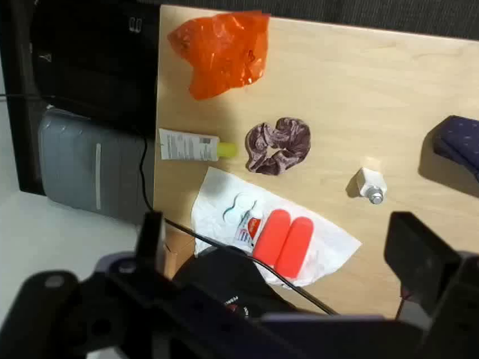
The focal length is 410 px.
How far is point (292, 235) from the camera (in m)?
0.680
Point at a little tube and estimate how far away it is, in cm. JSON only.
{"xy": [247, 231], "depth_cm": 70.5}
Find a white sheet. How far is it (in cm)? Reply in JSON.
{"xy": [329, 248], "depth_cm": 69.0}
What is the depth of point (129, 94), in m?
1.201
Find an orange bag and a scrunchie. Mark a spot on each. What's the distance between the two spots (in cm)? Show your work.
Orange bag: at (227, 53), depth: about 56.4 cm
Scrunchie: at (290, 139), depth: about 59.7 cm
Offset in the image plane: about 14.8 cm
Depth offset = 59.7 - 56.4 = 3.3 cm
Total distance = sqrt(offset in the image plane^2 + depth offset^2) = sqrt(14.8^2 + 3.3^2) = 15.2 cm
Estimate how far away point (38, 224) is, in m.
1.459
